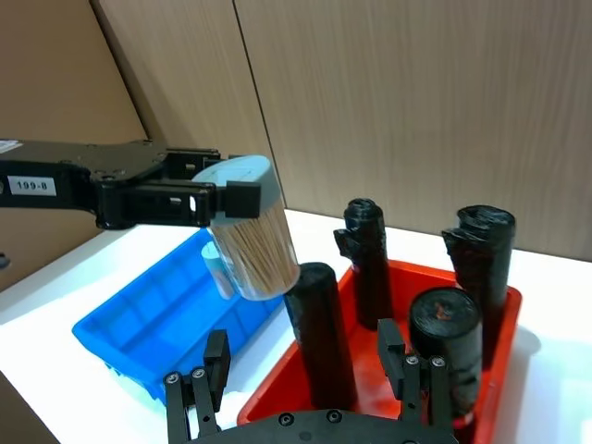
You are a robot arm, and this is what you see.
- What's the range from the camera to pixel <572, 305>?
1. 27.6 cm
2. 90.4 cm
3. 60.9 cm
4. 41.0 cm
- 4
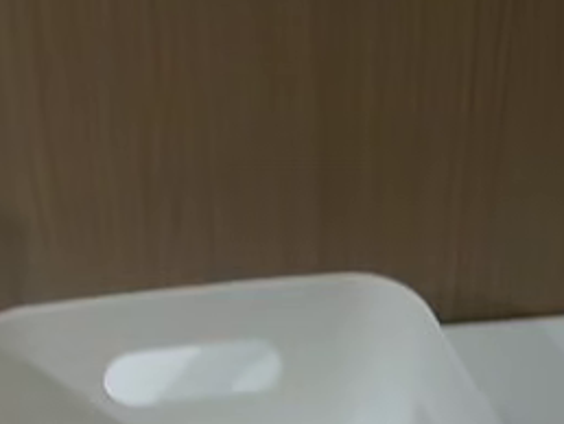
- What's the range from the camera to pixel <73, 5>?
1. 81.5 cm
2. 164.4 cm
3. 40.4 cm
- 3
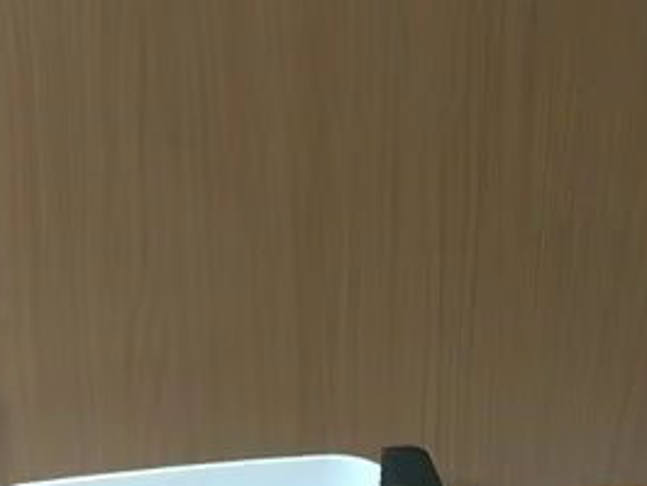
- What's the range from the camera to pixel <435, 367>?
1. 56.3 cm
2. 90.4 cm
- 1
